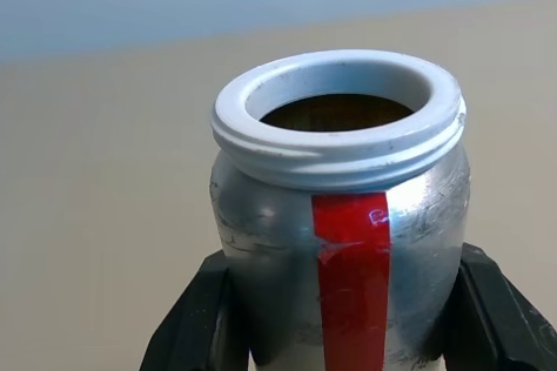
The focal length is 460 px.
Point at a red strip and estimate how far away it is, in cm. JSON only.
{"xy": [350, 223], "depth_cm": 7.8}
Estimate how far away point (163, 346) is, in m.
0.08
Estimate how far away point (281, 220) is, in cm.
7.9
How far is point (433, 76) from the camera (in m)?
0.09
